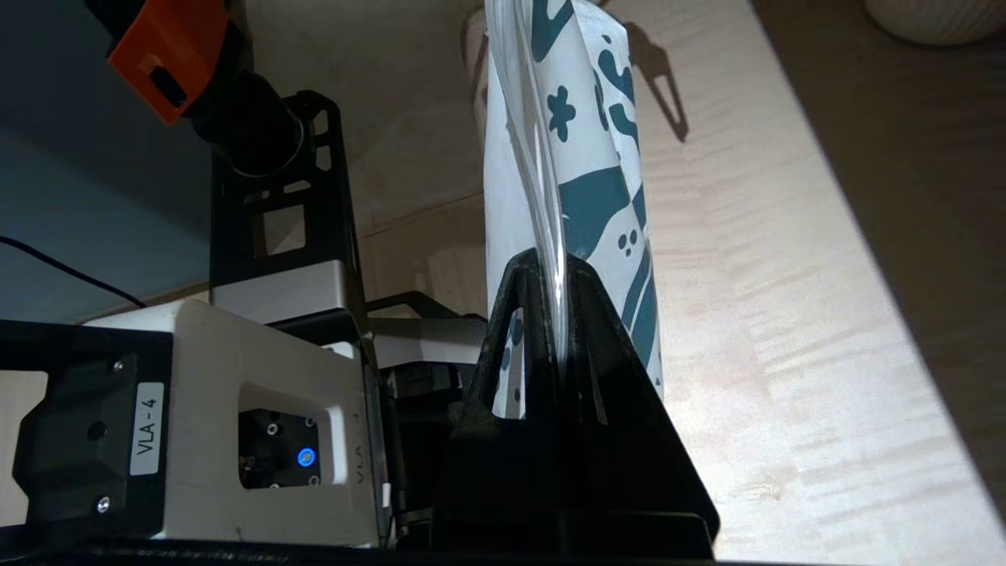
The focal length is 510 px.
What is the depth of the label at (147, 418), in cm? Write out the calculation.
True size ≈ 4.0 cm
Opposite edges: (143, 474), (150, 382)
Size in pixels = √((150 − 143)² + (474 − 382)²) = 92 px
Depth = focal length × true size / size in pixels = 510 × 4.0 / 92 = 22.2 cm
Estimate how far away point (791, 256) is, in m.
0.289
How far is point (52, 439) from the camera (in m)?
0.214
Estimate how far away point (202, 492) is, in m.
0.240
